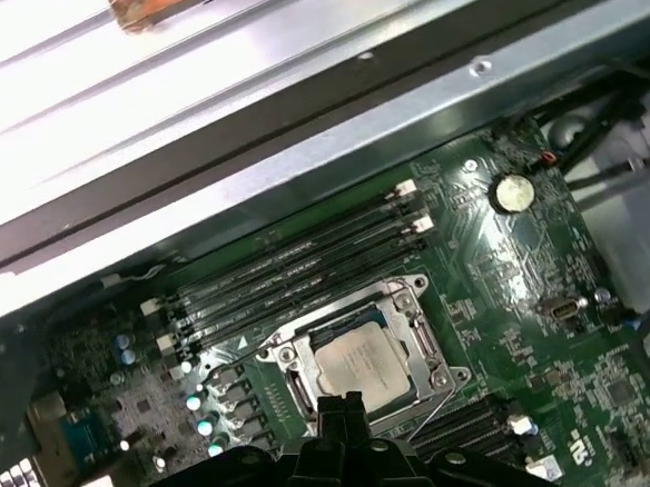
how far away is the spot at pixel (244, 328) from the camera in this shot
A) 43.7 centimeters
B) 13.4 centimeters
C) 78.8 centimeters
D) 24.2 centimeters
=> D) 24.2 centimeters
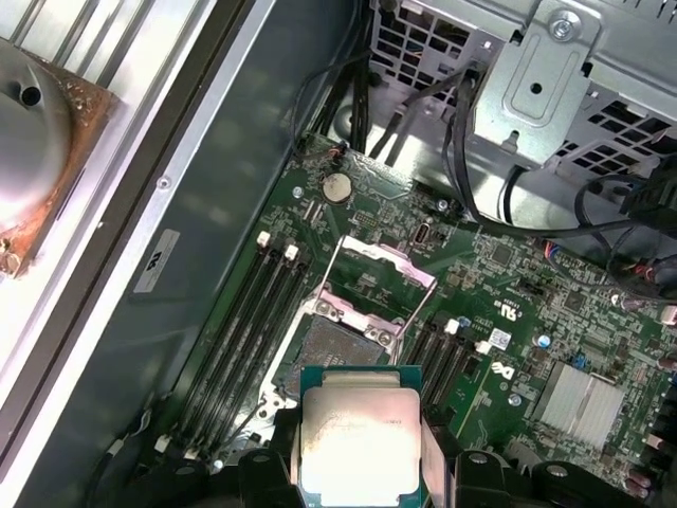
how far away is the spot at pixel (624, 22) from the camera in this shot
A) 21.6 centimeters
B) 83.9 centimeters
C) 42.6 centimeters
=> A) 21.6 centimeters
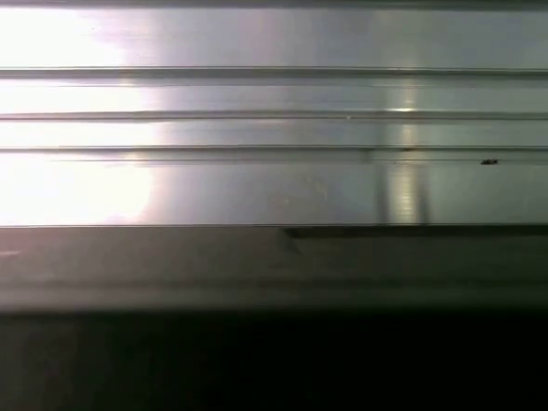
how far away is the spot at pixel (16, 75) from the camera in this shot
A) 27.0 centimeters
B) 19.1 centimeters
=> B) 19.1 centimeters
